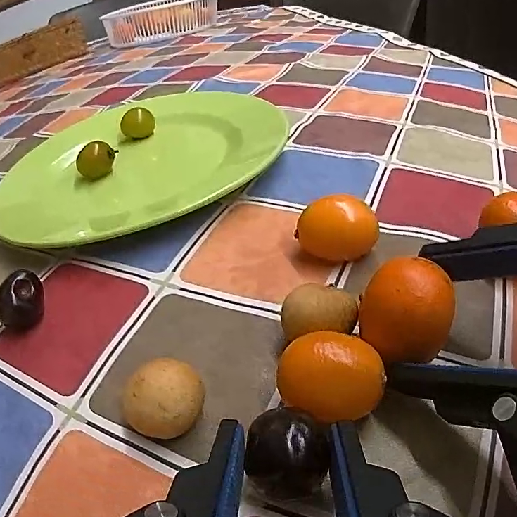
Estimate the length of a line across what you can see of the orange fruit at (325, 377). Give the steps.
Actual span ≈ 3.4 cm
Endpoints: (277, 377), (384, 377)
Apparent span = 384 − 277 = 107 px
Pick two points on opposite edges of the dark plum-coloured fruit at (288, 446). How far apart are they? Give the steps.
Actual span ≈ 2.6 cm
Endpoints: (284, 499), (292, 408)
Apparent span = √((292 − 284)² + (499 − 408)²) = 91 px
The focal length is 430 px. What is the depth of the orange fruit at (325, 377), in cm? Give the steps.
Distance = focal length × actual span ÷ apparent span = 430 × 3.4 ÷ 107 = 13.7 cm
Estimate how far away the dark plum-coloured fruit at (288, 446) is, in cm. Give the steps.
Distance = focal length × actual span ÷ apparent span = 430 × 2.6 ÷ 91 = 12.3 cm
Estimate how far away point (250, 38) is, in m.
0.60
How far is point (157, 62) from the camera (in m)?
0.54
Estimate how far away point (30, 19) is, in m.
1.26
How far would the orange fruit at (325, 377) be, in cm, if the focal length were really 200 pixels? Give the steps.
Distance = focal length × actual span ÷ apparent span = 200 × 3.4 ÷ 107 = 6.4 cm
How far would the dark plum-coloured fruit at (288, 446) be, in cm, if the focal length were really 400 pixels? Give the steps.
Distance = focal length × actual span ÷ apparent span = 400 × 2.6 ÷ 91 = 11.4 cm
